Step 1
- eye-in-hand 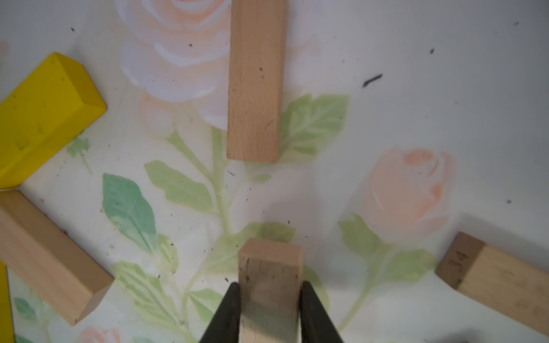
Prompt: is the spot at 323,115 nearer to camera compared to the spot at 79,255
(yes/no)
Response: Yes.

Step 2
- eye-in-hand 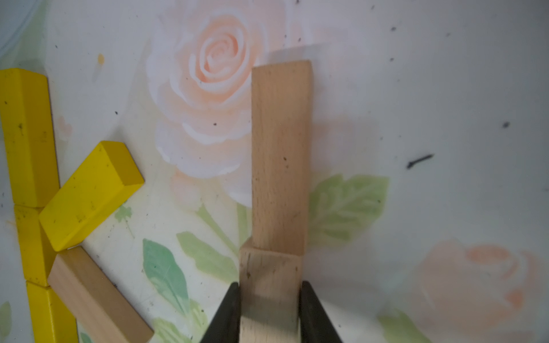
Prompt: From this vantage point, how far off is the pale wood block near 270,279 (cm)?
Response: 8.6 cm.

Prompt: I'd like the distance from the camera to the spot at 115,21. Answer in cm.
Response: 11.2 cm.

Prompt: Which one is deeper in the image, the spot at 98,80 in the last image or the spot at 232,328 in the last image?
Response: The spot at 98,80 in the last image.

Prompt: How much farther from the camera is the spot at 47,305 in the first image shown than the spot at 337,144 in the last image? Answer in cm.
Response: 5.1 cm.

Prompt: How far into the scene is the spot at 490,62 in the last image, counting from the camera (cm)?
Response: 6.9 cm.

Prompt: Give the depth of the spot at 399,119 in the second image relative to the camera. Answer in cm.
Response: 7.8 cm.

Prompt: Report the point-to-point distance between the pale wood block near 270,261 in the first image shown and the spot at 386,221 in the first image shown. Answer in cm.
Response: 6.6 cm.

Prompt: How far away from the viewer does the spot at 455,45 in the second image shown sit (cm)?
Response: 7.1 cm.

